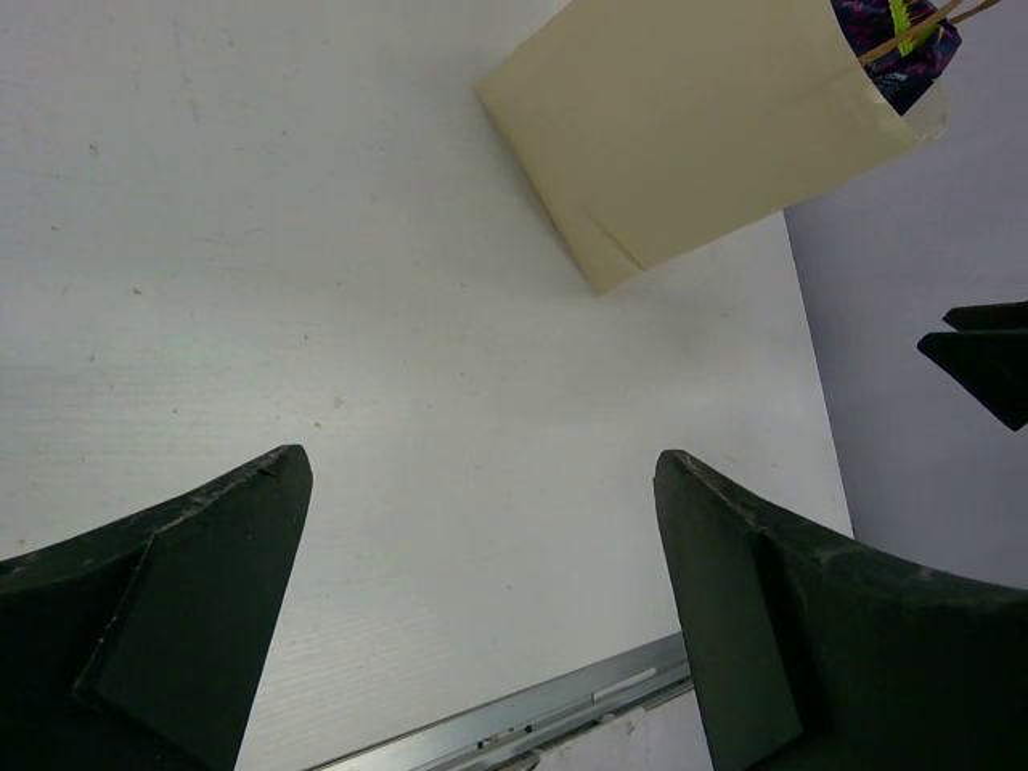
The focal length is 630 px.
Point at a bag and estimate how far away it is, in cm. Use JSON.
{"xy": [662, 121], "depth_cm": 43.8}
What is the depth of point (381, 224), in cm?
44.1
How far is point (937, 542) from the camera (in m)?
0.749
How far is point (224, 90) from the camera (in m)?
0.390
